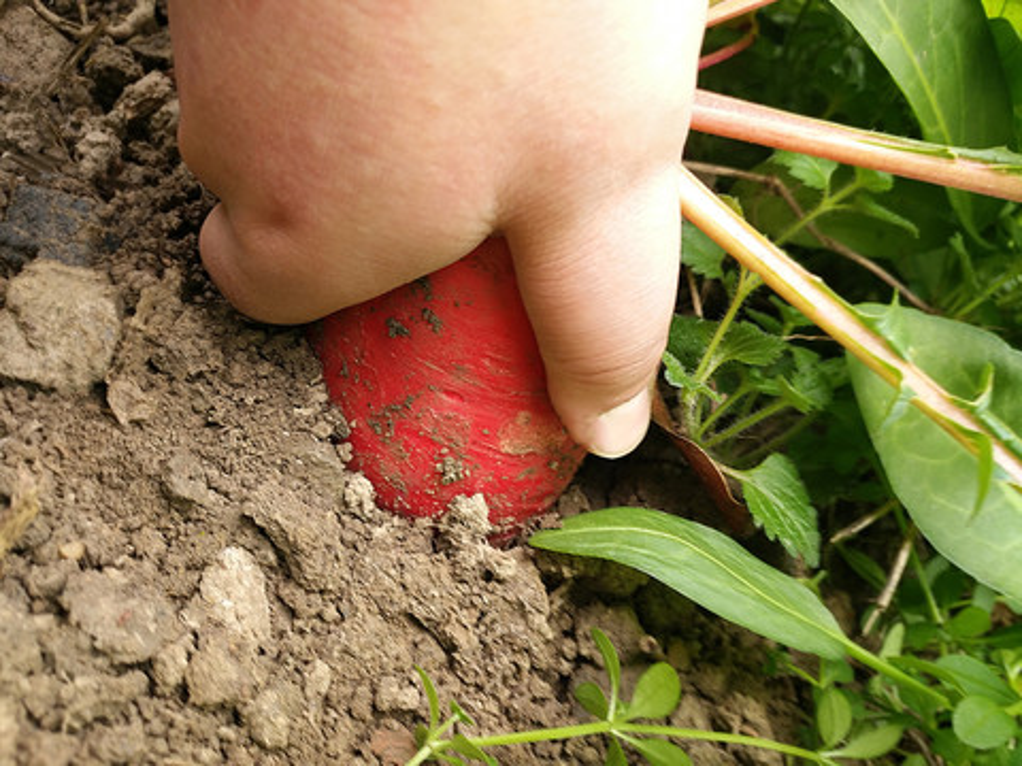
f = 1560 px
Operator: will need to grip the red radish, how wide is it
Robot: Around 4.2 cm, I'd say.
